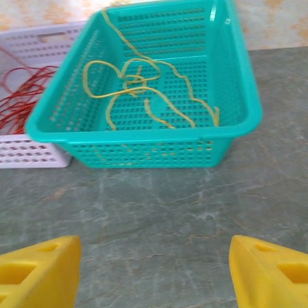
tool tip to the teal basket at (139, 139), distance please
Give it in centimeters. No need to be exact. 17
